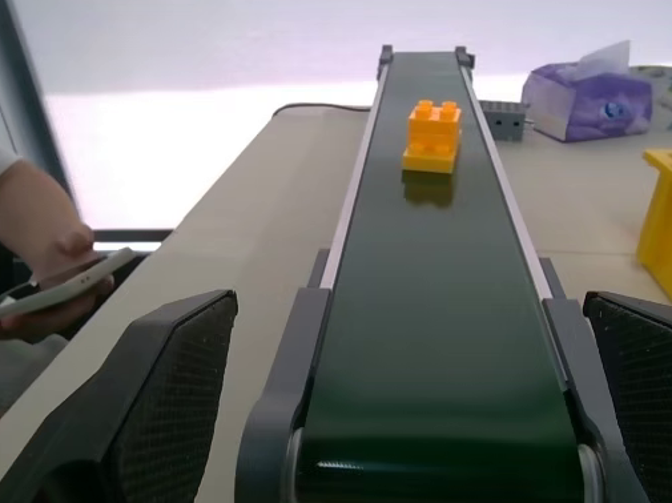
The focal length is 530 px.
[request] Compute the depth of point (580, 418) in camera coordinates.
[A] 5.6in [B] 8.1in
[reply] A
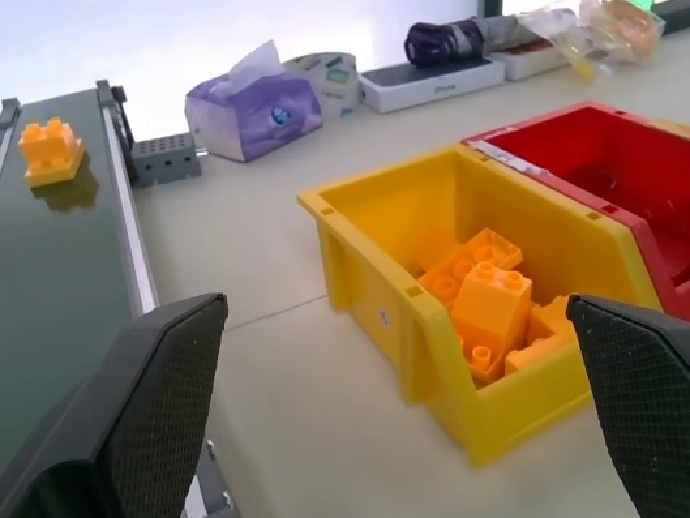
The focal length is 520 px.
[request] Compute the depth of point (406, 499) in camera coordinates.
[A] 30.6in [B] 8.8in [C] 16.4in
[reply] B
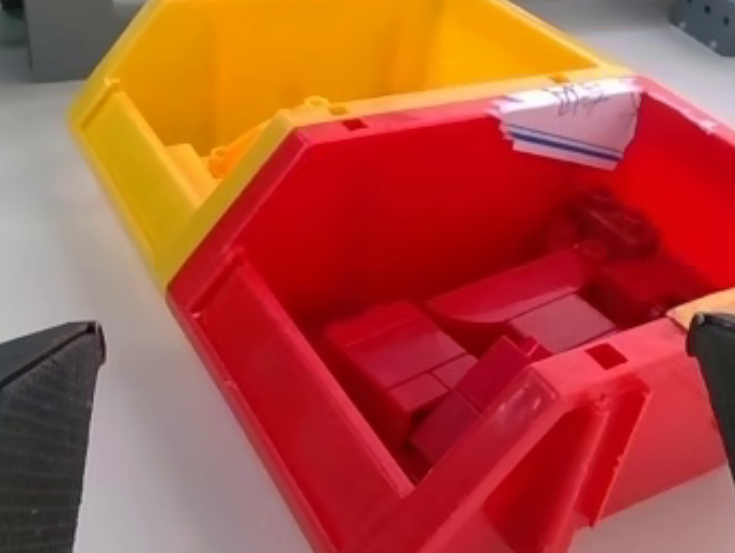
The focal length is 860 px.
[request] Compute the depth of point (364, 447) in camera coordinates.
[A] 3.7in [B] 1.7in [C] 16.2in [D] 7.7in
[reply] D
